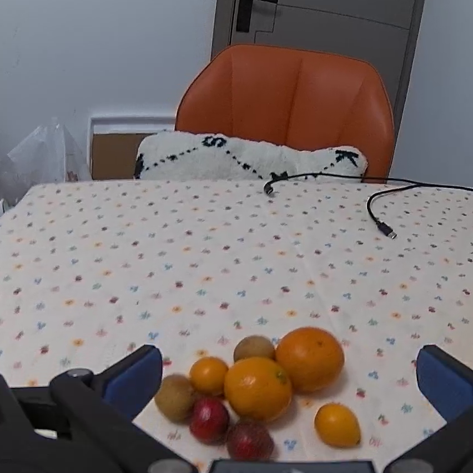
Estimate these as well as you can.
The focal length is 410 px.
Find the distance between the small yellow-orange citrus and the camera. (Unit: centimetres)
21.2 centimetres
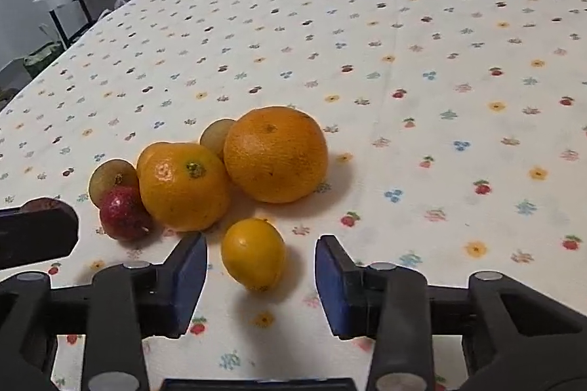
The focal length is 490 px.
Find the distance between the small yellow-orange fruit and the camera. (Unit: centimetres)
16.7 centimetres
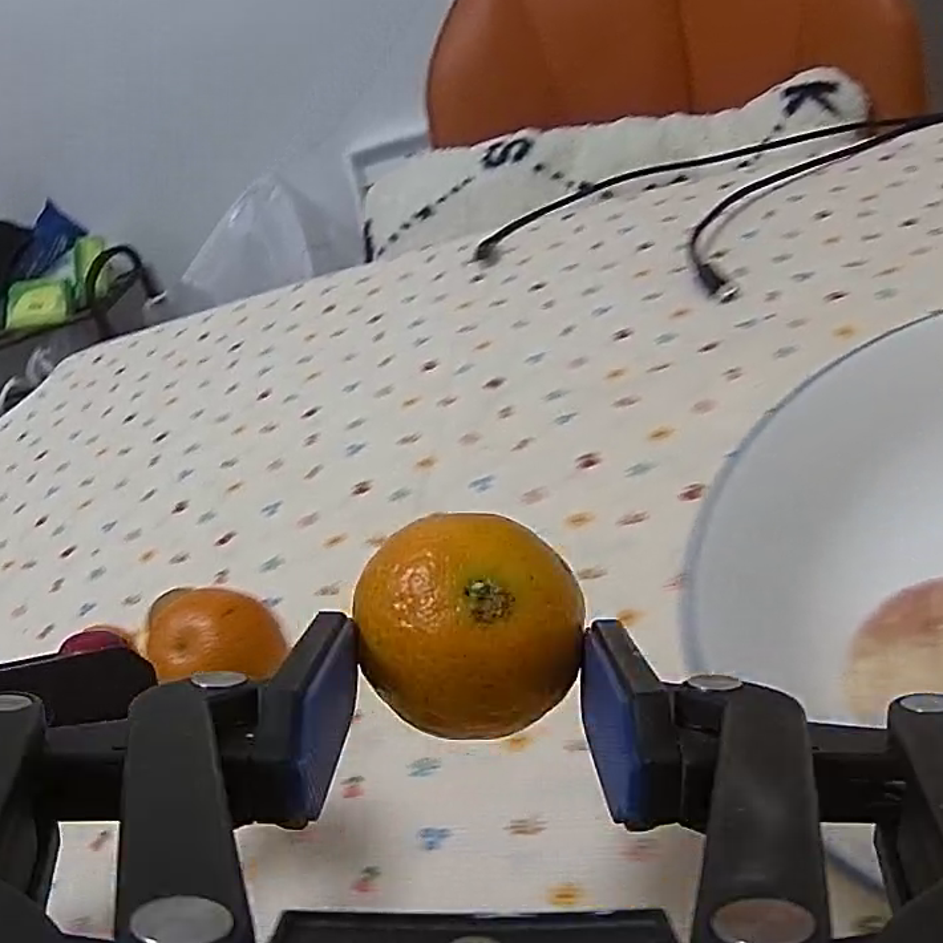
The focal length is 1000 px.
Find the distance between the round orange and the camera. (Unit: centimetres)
12.4 centimetres
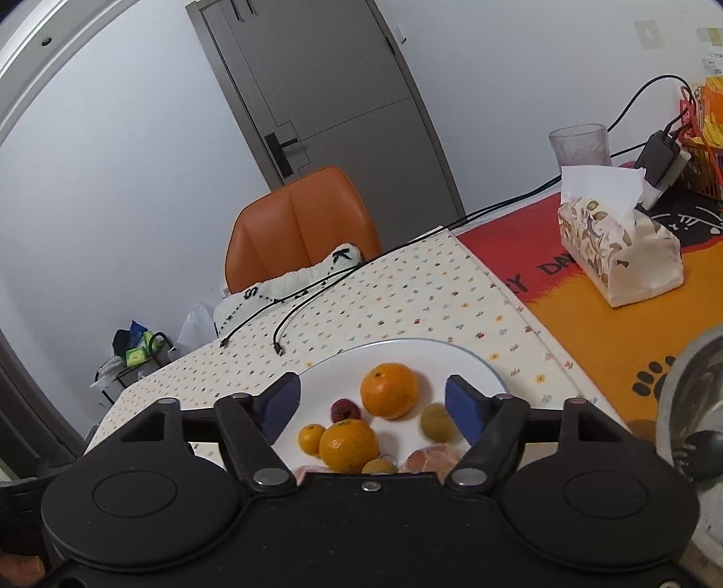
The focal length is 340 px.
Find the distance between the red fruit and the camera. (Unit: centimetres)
23.7 centimetres
